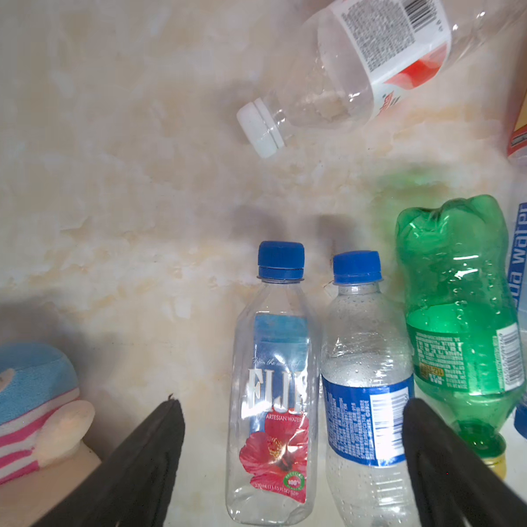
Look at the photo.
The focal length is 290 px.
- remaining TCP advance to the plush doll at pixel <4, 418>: 0.050 m
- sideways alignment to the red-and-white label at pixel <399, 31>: 0.057 m right
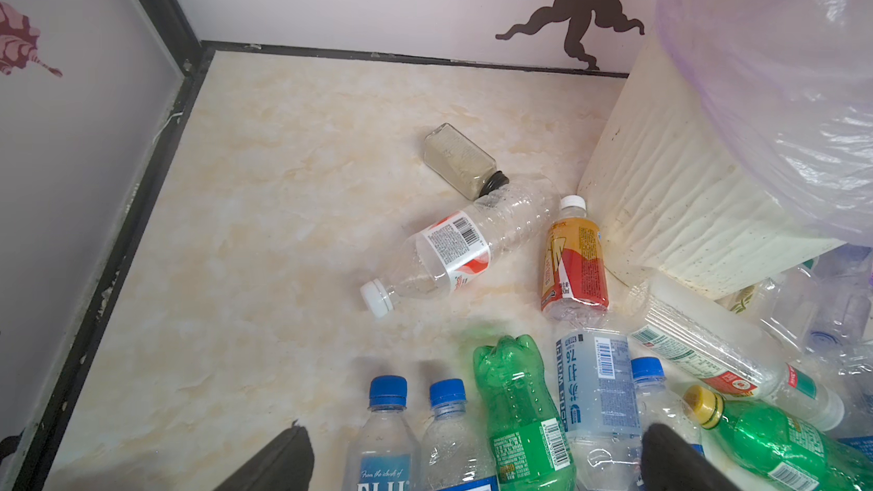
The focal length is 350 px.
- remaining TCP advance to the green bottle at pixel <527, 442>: 0.109 m
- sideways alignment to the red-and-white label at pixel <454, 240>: 0.015 m left
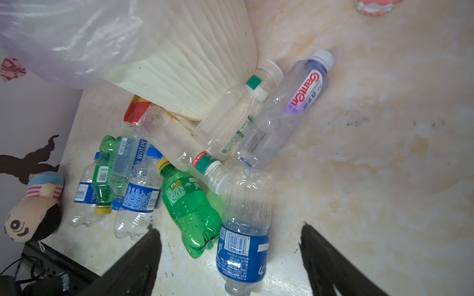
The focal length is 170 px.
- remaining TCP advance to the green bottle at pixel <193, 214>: 0.109 m
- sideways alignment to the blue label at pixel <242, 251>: 0.012 m right
